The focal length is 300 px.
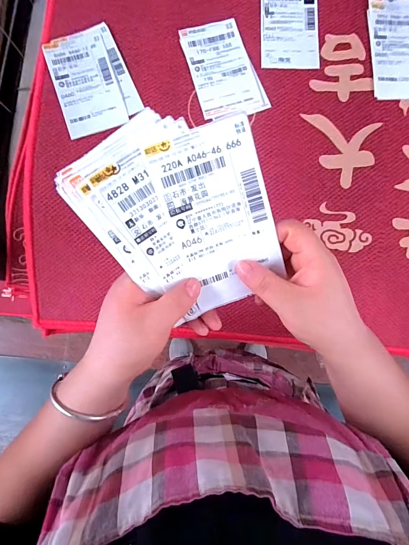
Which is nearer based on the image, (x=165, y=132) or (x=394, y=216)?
(x=165, y=132)

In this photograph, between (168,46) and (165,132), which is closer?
(165,132)

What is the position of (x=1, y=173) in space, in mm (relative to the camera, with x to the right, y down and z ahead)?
(-340, -166, 506)

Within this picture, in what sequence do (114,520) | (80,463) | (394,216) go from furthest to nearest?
1. (394,216)
2. (80,463)
3. (114,520)

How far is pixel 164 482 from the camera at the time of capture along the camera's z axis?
0.597 ft

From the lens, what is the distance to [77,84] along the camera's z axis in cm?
38.3

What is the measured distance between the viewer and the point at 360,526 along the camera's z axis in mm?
174

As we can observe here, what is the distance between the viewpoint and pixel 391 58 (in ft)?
1.289

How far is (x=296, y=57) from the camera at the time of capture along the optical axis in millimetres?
394

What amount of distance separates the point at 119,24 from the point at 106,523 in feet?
1.692

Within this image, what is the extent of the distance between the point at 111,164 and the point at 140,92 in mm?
247

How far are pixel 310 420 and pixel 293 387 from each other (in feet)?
0.666

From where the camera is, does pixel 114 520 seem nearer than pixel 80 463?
Yes

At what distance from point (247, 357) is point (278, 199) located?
366mm

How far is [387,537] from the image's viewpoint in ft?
0.552

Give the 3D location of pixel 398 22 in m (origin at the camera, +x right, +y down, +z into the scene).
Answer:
(0.256, -0.330, 0.398)

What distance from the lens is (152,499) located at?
0.175 m

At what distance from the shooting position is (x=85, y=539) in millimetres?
163

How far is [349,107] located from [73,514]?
0.488m

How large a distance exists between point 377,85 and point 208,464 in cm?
46.7

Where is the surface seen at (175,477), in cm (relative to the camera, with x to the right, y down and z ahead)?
(-1.7, 12.5, 18.3)

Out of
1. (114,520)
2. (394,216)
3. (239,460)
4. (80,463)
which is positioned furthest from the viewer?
(394,216)

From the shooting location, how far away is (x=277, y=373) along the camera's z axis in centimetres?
45.5
